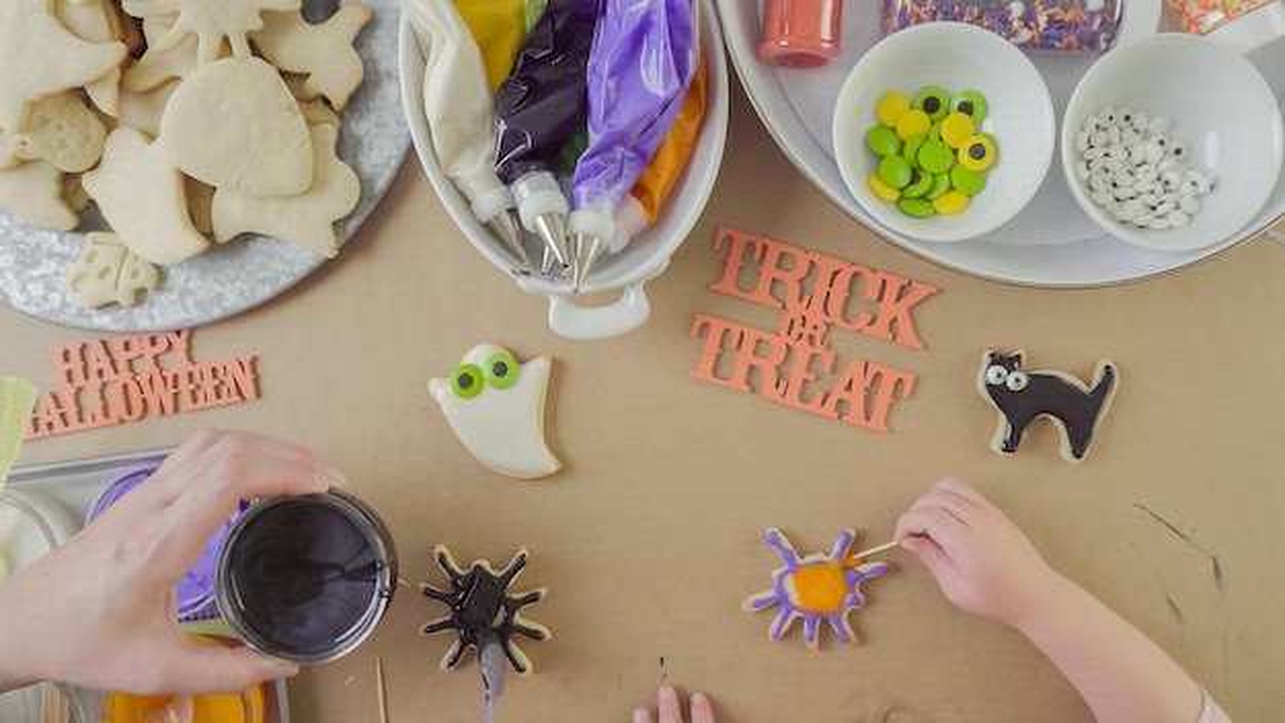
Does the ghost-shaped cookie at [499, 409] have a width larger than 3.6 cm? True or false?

True.

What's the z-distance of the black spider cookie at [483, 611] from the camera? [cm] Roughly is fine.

Around 84 cm.

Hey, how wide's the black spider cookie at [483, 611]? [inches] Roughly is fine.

Around 3 in.

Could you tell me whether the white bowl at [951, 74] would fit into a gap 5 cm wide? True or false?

False.

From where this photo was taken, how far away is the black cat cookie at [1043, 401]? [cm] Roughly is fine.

Around 85 cm.

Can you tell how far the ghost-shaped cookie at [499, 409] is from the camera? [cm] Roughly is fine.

Around 85 cm.

